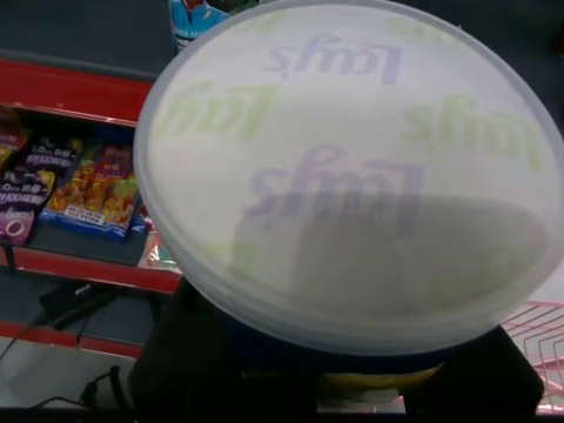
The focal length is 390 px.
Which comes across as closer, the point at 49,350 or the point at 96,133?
the point at 96,133

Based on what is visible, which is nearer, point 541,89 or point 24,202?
point 541,89

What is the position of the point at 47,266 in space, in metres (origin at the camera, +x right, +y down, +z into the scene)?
(-0.420, 0.098, 0.694)

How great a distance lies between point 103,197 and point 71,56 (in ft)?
1.30

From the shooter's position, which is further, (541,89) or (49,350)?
(49,350)

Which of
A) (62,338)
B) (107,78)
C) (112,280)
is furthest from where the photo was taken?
(62,338)

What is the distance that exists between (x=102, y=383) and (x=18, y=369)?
0.22 metres

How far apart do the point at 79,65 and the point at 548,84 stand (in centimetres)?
46.5

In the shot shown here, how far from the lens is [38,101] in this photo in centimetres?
35.9

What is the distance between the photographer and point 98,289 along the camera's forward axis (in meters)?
1.00

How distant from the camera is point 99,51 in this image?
36.9 cm

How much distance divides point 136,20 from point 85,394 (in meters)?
0.92

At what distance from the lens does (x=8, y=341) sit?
100.3 centimetres

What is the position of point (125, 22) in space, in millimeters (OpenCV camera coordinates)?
(-163, -196, 403)

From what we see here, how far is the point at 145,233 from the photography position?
0.71 metres

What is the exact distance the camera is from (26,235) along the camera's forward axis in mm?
684

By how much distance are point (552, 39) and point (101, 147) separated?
0.75 m

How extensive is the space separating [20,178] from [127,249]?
0.880ft

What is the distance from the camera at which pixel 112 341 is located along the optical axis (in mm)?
992

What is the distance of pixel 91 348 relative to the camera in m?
1.00

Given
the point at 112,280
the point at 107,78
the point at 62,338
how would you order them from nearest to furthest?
the point at 107,78
the point at 112,280
the point at 62,338

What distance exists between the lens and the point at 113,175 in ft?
2.42

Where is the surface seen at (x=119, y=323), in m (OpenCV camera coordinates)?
(-0.423, 0.292, 1.009)
